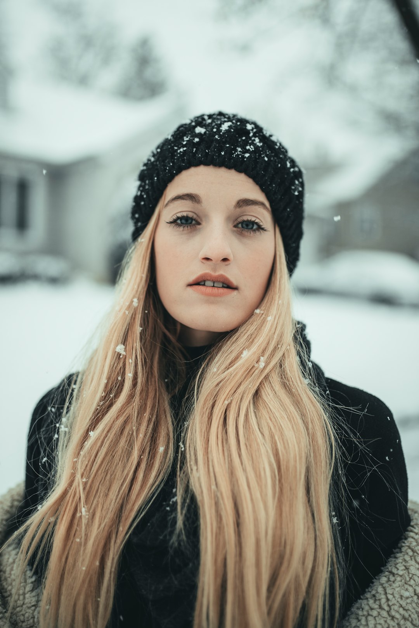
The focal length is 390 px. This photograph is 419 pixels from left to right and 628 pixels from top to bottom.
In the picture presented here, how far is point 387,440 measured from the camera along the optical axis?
1380 millimetres

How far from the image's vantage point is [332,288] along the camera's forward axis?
874 centimetres

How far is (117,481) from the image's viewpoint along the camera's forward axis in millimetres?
1360

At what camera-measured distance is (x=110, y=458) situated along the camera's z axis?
142 centimetres

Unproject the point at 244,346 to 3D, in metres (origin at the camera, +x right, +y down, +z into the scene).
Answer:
(0.14, 0.12, 1.50)

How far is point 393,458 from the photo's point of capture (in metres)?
1.37

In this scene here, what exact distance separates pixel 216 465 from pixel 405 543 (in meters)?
0.72

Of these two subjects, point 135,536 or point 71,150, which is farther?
point 71,150

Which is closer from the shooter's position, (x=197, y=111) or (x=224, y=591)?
(x=224, y=591)

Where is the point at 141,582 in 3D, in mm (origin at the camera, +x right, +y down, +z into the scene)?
(-214, 844, 1233)

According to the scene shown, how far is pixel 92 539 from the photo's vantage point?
4.15 ft

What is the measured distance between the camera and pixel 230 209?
1.51 metres

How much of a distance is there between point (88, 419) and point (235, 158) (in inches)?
46.1

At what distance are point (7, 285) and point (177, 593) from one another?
22.1 feet

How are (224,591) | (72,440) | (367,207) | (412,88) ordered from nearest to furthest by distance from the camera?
(224,591) → (72,440) → (412,88) → (367,207)

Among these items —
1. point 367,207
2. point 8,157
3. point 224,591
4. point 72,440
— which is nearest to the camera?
point 224,591

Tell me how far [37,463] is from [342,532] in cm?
124

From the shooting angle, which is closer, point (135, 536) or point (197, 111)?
point (135, 536)

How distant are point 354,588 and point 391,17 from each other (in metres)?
3.72

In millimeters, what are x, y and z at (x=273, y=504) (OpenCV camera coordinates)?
(195, 578, 1191)

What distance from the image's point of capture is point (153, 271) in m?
1.77

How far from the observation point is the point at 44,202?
10195 mm

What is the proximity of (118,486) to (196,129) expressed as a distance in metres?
1.44
